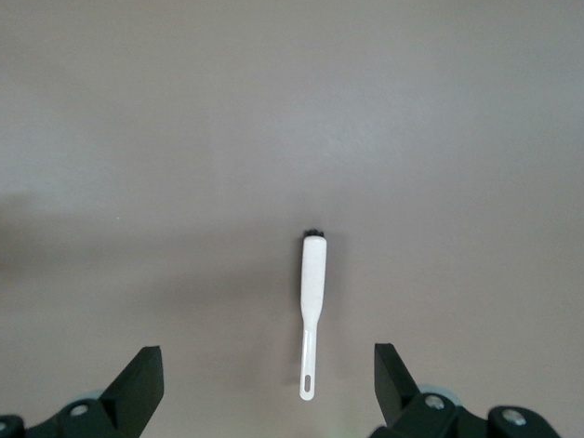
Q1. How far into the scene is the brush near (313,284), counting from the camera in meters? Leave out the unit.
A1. 0.624

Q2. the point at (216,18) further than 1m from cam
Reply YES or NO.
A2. NO

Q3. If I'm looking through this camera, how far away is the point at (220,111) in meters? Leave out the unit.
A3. 0.628

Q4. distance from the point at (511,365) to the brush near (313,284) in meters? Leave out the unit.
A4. 0.431

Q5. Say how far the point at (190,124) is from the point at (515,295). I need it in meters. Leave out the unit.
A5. 0.678

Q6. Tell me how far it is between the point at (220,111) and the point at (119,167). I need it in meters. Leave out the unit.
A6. 0.210

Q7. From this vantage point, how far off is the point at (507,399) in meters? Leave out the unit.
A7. 0.702

